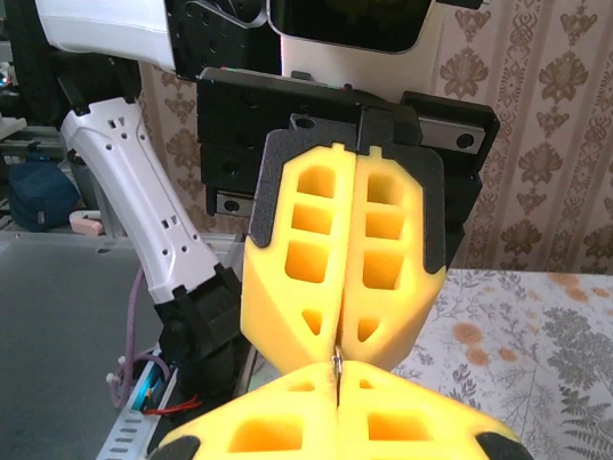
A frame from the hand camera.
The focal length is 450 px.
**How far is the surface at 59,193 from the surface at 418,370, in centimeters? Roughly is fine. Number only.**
69

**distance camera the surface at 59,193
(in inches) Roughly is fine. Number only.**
32

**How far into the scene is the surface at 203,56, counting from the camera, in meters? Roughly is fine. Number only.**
0.25

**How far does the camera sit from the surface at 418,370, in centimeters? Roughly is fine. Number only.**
54

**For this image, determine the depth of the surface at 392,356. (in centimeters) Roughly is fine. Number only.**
11

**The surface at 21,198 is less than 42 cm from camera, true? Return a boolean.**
False

